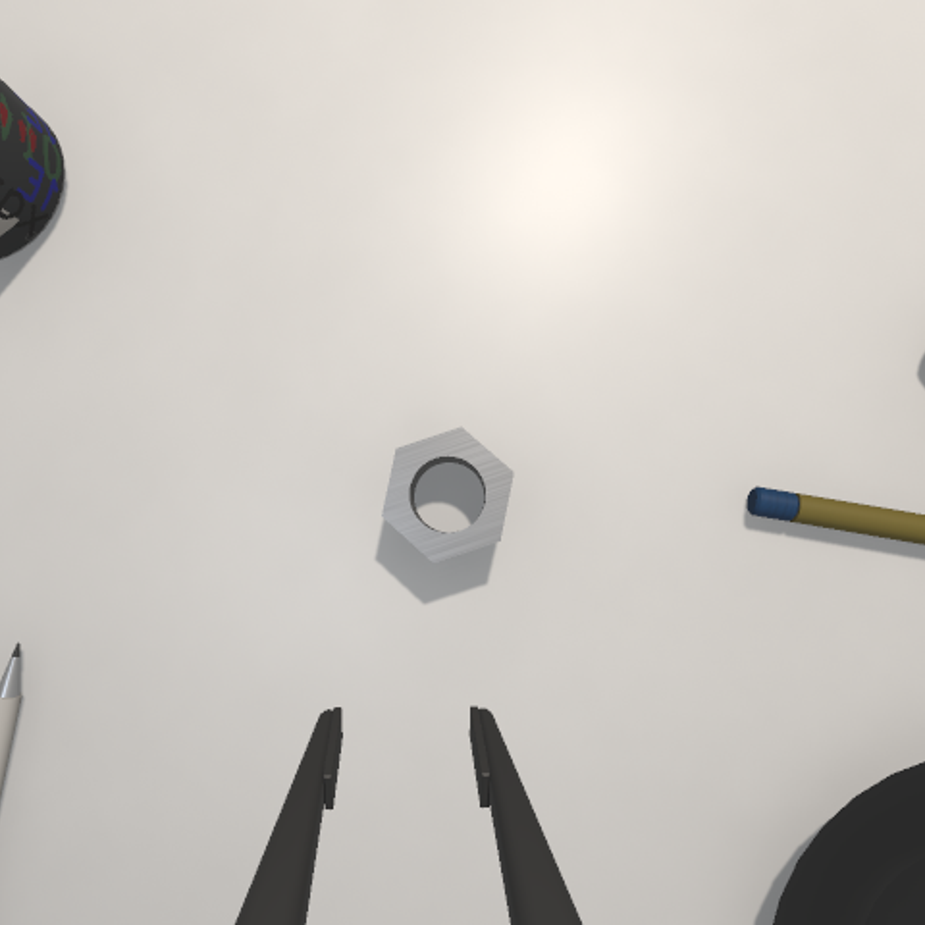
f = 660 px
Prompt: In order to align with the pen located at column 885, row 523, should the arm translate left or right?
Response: right

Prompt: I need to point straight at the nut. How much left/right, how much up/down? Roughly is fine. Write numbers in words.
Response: right one centimetre, up two centimetres

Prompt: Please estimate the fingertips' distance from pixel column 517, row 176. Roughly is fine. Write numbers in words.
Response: twenty centimetres

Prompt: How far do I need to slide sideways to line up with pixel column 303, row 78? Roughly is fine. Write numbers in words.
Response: left four centimetres

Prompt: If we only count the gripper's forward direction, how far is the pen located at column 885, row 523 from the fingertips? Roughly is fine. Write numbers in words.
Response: nine centimetres

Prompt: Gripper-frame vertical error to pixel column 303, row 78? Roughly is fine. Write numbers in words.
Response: up fifteen centimetres

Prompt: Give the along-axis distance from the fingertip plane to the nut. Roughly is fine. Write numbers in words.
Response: ten centimetres

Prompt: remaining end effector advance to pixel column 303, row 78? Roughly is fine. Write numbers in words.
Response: eighteen centimetres

